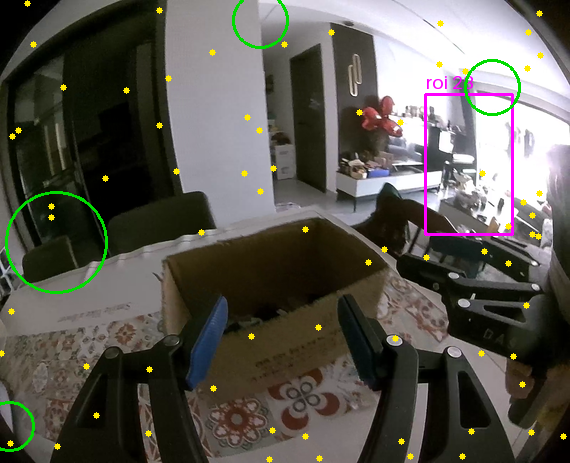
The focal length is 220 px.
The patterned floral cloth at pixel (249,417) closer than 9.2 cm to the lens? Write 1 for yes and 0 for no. 0
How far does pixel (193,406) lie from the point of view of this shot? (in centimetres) 22
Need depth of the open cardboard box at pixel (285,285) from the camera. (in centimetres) 36
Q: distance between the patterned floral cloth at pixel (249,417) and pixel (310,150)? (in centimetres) 325
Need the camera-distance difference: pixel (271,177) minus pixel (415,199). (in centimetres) -123
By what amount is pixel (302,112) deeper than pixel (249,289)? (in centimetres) 255
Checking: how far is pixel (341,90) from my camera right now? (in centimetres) 201
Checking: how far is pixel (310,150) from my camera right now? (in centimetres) 302
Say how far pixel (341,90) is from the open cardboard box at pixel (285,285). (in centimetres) 253
